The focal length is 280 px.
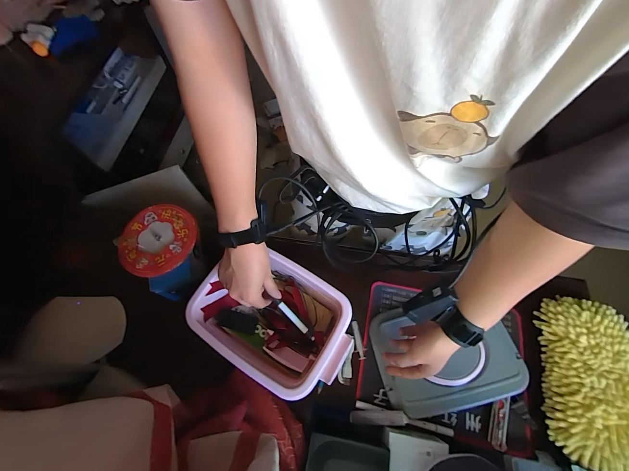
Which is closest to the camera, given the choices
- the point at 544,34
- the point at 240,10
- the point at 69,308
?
the point at 544,34

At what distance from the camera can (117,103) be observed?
1150 mm

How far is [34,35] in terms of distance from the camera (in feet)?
3.126

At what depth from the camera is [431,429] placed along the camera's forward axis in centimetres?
46.1

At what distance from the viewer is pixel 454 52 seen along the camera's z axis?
0.165m

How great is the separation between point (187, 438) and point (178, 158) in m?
1.297

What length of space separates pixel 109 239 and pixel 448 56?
3.089 feet

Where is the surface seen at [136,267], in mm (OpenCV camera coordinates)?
(-341, 62, 528)

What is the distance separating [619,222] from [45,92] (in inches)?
68.89

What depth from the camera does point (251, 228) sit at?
38.5cm

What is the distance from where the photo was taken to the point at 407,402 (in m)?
0.464

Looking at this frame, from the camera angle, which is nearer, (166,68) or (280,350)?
(280,350)

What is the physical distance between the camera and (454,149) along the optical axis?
0.825 ft

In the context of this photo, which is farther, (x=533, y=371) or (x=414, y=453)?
(x=533, y=371)

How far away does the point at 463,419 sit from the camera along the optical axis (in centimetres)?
48.9

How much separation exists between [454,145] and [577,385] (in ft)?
1.561

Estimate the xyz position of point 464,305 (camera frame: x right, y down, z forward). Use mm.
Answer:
(192, 90, 353)

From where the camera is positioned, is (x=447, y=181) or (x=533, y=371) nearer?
(x=447, y=181)

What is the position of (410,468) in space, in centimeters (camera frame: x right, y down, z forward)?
(14.2, 34.6, 40.9)

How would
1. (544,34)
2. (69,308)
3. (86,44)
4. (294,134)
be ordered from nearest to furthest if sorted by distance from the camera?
(544,34) < (294,134) < (69,308) < (86,44)

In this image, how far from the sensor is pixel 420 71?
7.18 inches

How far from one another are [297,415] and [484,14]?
56.6cm

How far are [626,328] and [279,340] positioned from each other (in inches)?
23.71
